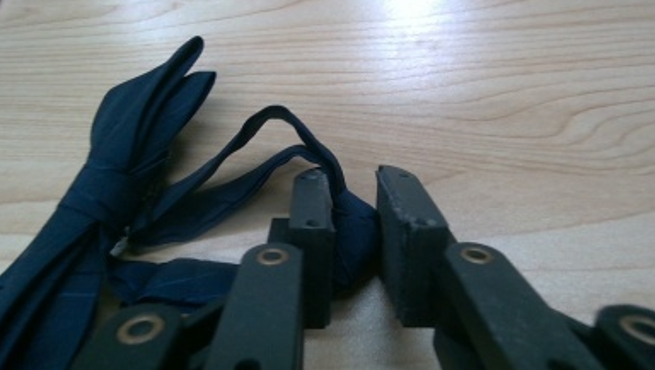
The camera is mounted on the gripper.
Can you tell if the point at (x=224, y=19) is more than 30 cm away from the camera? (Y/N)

N.

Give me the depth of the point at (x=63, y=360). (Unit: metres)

The depth is 0.082 m.

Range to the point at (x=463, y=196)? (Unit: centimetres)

Its depth is about 11.7 cm.

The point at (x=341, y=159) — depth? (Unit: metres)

The camera is 0.127 m from the point at (x=341, y=159).

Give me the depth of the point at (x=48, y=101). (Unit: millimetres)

Looks like 155 mm.

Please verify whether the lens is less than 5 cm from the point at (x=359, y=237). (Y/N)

N.

